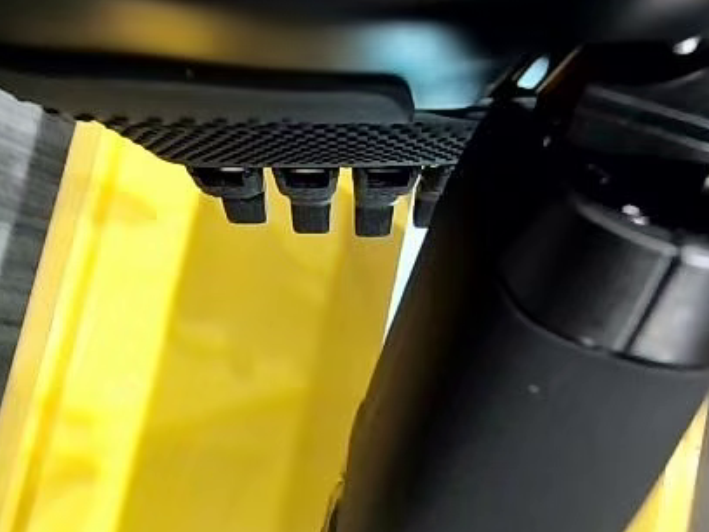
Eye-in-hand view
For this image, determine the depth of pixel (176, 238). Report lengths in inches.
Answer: approximately 19.2 inches
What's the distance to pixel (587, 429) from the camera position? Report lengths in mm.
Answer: approximately 68 millimeters
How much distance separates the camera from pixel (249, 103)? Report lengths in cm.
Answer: approximately 6.6 centimeters
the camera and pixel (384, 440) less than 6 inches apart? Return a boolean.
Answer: true
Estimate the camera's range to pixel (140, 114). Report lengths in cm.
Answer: approximately 6.9 centimeters
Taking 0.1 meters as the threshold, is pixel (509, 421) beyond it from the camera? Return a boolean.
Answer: false
